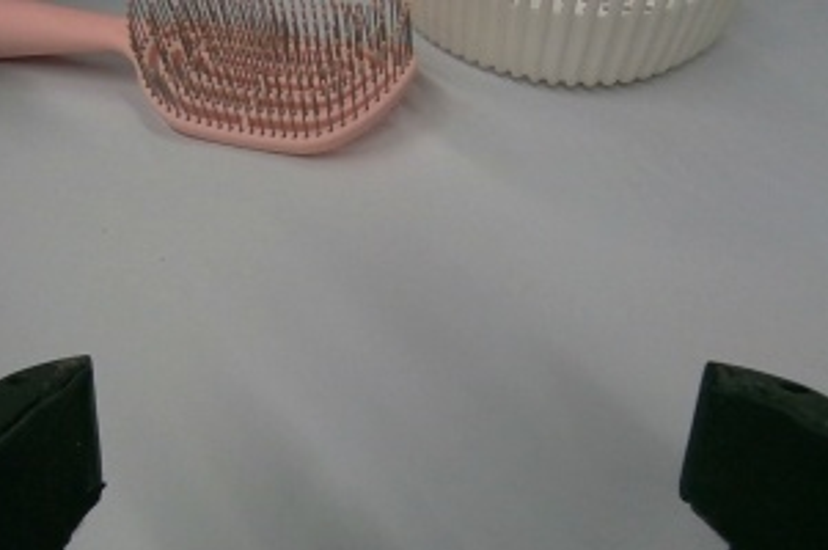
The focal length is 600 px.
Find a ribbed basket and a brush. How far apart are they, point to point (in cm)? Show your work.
Ribbed basket: at (559, 42), depth ≈ 22.3 cm
Brush: at (270, 75), depth ≈ 24.5 cm
Gap across the image ≈ 11.0 cm
Depth gap = 24.5 - 22.3 = 2.2 cm
Total distance = √(gap across the image² + depth gap²) = √(11.0² + 2.2²) = 11.2 cm
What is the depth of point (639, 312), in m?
0.177
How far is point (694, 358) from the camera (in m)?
0.166
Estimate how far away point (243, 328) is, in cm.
18.8
